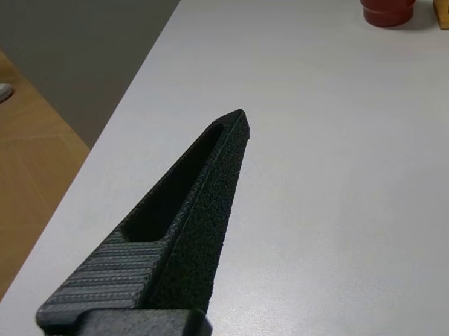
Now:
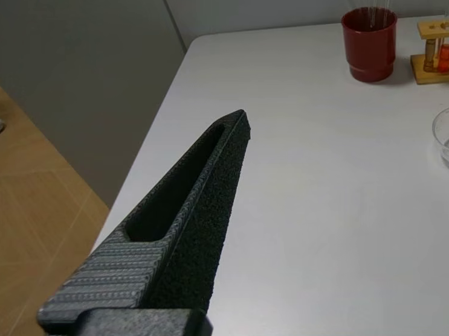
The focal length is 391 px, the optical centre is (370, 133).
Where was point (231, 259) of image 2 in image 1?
hidden
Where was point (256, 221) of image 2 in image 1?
[251, 176]
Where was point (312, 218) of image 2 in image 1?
[316, 173]
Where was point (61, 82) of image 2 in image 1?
[53, 34]
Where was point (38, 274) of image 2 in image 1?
hidden
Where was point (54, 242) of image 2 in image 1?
hidden
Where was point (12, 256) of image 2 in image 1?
[20, 220]
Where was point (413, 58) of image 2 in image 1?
[436, 0]
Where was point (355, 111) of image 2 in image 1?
[369, 58]
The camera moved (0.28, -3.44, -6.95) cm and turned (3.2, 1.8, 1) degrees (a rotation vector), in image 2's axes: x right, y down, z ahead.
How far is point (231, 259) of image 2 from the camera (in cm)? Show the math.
Same point in image 1: hidden, so can't triangulate
Estimated depth ≈ 39.5 cm
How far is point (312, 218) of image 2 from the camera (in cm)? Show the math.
Same point in image 1: (316, 173)
Lens distortion: small
Without the rotation = (316, 173) rotated by (-3.2, -1.8, -1) degrees = (304, 197)
Parallax in y = 197 − 218 = -21 px
Pixels from centre = 197 − 133 = 64 px
Depth = (focal length × move down − pixels from centre × move ahead) / parallax = (391 × (-3.44) − 64 × (-6.95)) / (-21) = (-1345.04 − (-444.8)) / (-21) = -900.24 / (-21) = 42.9 cm
